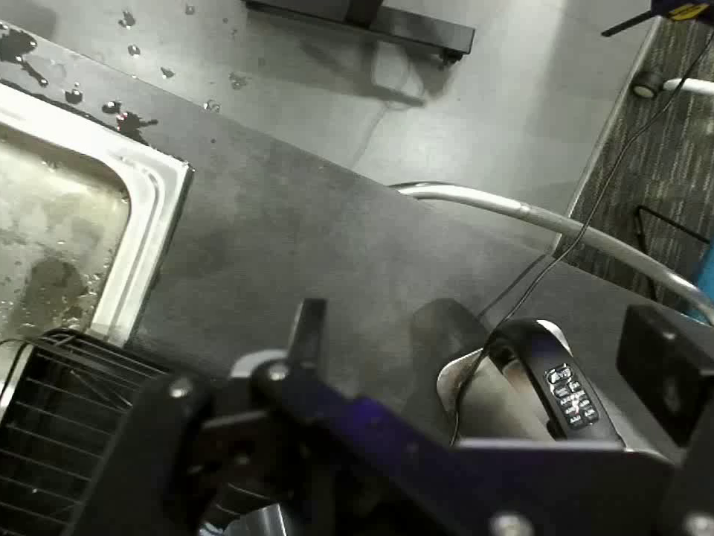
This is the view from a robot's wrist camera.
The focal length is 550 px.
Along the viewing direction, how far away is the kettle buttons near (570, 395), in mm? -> About 435 millimeters
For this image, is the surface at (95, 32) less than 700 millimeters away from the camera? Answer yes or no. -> No
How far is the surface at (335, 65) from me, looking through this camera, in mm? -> About 1414 millimeters
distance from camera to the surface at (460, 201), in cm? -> About 71.6 centimeters
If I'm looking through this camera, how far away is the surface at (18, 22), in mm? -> About 1286 millimeters
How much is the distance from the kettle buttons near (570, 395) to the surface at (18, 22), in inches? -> About 56.5 inches
